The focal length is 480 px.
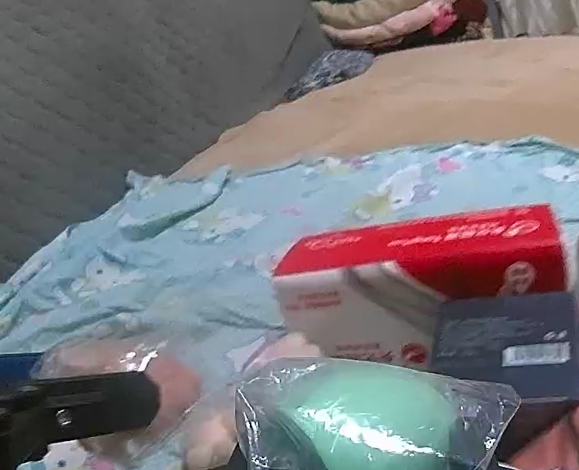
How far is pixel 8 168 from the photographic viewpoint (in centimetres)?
70.8

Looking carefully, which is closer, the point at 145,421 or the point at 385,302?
the point at 145,421

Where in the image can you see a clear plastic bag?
(378, 448)

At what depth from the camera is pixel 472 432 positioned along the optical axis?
89 mm

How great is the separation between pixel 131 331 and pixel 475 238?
340 mm

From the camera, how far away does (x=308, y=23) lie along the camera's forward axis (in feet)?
5.718

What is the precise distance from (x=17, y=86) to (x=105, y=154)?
0.754 feet

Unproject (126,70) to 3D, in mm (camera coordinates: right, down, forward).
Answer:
(-363, -365, 979)

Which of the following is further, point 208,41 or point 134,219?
point 208,41

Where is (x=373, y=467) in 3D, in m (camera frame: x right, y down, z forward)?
(0.015, 0.045, 0.085)

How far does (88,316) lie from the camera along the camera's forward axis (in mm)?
493

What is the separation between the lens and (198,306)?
452 millimetres

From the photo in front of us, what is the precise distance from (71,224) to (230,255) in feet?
1.341

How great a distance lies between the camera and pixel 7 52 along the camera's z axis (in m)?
0.729

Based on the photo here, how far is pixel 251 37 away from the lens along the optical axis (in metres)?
1.416

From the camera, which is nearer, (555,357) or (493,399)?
(493,399)

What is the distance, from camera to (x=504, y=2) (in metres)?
2.341

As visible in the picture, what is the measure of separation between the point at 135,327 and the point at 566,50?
1.351 metres
